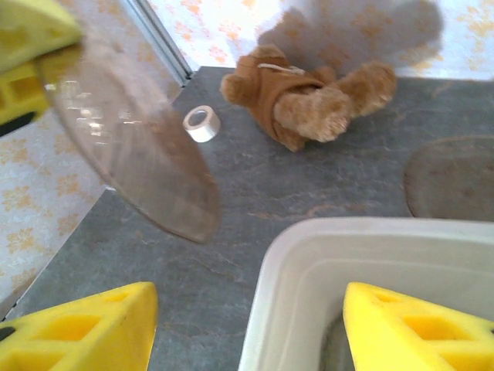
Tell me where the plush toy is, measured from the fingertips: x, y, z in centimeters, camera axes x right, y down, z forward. [6.4, -13.5, 30.2]
